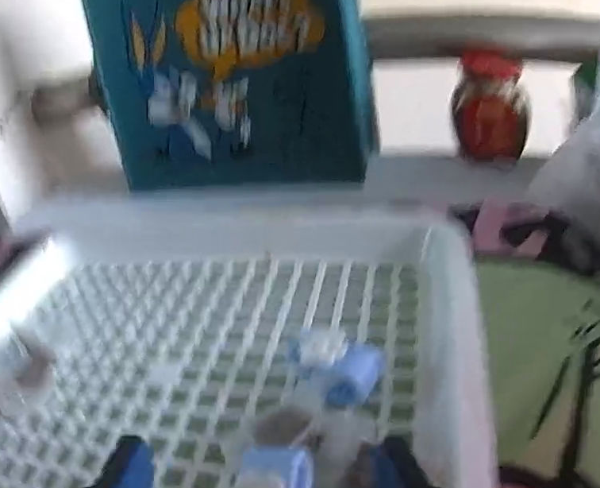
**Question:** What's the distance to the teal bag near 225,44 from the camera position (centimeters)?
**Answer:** I'd estimate 43.0 centimeters.

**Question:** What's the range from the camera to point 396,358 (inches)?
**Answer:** The depth is 9.3 inches.

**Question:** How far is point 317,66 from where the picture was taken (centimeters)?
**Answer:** Point 317,66 sits about 41.5 centimeters away.

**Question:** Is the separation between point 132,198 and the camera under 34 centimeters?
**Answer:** nope

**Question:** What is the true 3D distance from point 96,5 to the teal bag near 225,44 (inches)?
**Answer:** It comes to 5.4 inches.

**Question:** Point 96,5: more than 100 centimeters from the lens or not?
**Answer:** nope

